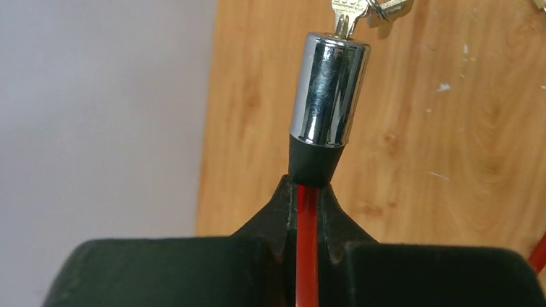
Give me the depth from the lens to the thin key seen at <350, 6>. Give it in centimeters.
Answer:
11.0 cm
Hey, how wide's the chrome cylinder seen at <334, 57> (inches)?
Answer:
0.9 in
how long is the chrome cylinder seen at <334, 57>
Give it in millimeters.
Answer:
40 mm
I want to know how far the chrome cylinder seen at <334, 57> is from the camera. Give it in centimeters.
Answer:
11.0 cm
